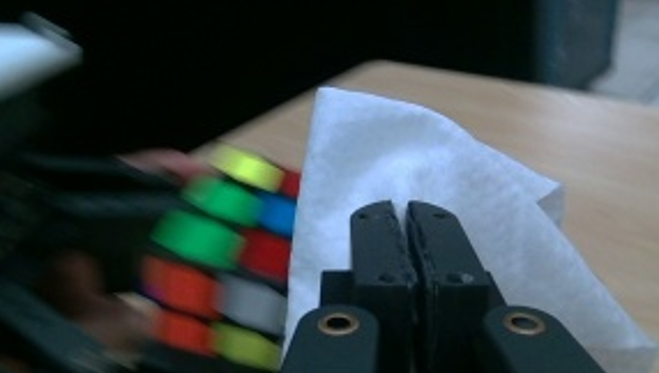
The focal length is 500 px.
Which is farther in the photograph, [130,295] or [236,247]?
[130,295]

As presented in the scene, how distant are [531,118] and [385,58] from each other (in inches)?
45.83

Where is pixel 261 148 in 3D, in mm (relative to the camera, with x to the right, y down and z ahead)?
(-72, -40, 547)

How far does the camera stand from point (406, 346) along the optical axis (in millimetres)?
75

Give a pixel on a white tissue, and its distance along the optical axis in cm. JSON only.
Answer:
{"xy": [494, 206], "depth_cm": 11.4}

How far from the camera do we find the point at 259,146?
553mm

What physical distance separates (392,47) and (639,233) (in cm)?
134.1

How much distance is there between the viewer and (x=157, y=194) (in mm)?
203

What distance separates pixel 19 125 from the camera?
6.15 inches

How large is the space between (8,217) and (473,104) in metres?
0.463

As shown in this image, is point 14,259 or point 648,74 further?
point 648,74

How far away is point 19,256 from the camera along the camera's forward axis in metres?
0.165

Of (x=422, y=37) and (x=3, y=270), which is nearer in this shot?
(x=3, y=270)

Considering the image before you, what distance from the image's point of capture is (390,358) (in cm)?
7.5

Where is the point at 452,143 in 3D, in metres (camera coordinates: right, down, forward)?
(0.030, -0.010, 0.122)

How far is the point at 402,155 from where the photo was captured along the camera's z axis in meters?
0.124

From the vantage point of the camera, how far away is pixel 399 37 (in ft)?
5.105

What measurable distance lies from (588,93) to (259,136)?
5.579ft
